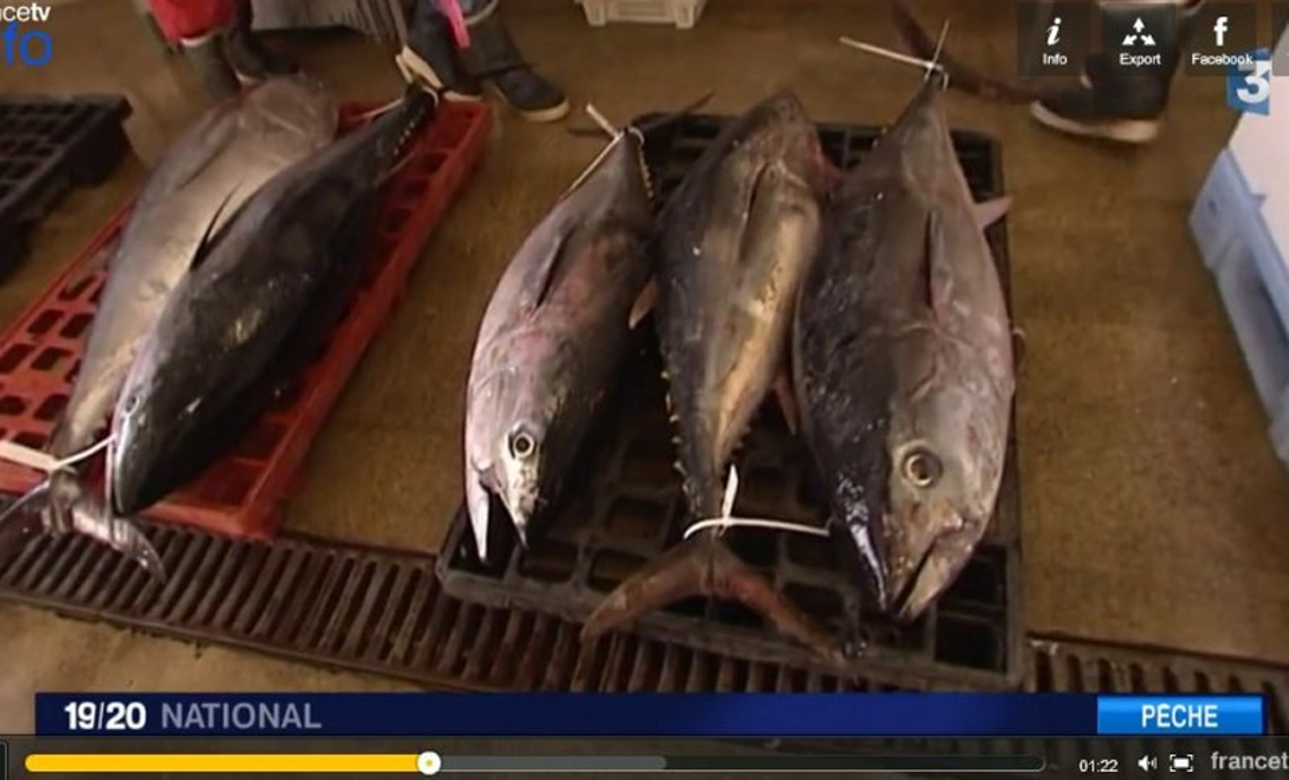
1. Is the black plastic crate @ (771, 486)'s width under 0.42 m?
no
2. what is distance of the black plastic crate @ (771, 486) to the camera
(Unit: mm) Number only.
2151
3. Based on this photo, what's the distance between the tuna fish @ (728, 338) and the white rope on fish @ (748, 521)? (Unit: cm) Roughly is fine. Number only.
28
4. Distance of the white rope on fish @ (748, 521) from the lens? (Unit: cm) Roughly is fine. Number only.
197
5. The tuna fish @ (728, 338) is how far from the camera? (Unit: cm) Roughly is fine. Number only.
206
